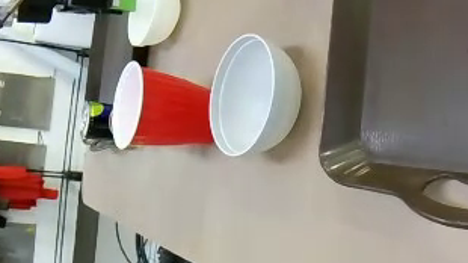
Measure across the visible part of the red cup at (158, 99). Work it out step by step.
Physical size ≈ 7.8 cm
Edge pixels: (157, 71), (162, 143)
Size in pixels = √((162 − 157)² + (143 − 71)²) = 72 px
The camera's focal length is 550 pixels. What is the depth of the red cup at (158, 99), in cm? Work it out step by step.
Distance = focal length × physical size ÷ size in pixels = 550 × 7.8 ÷ 72 = 59.6 cm
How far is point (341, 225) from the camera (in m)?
0.43
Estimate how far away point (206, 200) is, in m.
0.64
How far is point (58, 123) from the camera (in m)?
4.27
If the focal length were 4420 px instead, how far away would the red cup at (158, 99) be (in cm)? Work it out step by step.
Distance = focal length × physical size ÷ size in pixels = 4420 × 7.8 ÷ 72 = 478.8 cm
